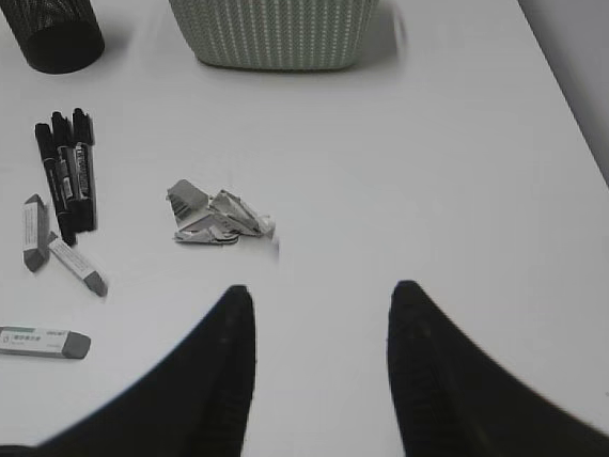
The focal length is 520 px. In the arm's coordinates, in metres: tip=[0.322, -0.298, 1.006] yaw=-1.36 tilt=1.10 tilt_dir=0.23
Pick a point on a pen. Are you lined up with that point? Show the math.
Pen: at (44, 137)
Spot straight below the gripper: below the image
Offset right in the image ~ -0.236 m
Offset up in the image ~ 0.280 m
Image right, in the arm's axes = (cos(yaw), sin(yaw)) = (cos(-1.36), sin(-1.36)) = (0.209, -0.978)
Image up, in the arm's axes = (-sin(yaw), cos(yaw)) = (0.978, 0.209)
Move = offset right * image right + offset up * image up = -0.236 * (0.209, -0.978) + 0.280 * (0.978, 0.209) = (0.225, 0.289) m
Target = tip + move = (0.322, -0.298) + (0.225, 0.289) = (0.547, -0.009) m
Length of the move = sqrt(0.225**2 + 0.289**2) = 0.366 m
Lined up (within 0.02 m)? 0.366 >= 0.02, so no
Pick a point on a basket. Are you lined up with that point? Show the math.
Basket: at (281, 25)
Spot straight below the gripper: below the image
Offset right in the image ~ -0.036 m
Offset up in the image ~ 0.373 m
Image right, in the arm's axes = (cos(yaw), sin(yaw)) = (cos(-1.36), sin(-1.36)) = (0.209, -0.978)
Image up, in the arm's axes = (-sin(yaw), cos(yaw)) = (0.978, 0.209)
Move = offset right * image right + offset up * image up = -0.036 * (0.209, -0.978) + 0.373 * (0.978, 0.209) = (0.357, 0.113) m
Target = tip + move = (0.322, -0.298) + (0.357, 0.113) = (0.679, -0.185) m
Length of the move = sqrt(0.357**2 + 0.113**2) = 0.374 m
Lined up (within 0.02 m)? 0.374 >= 0.02, so no
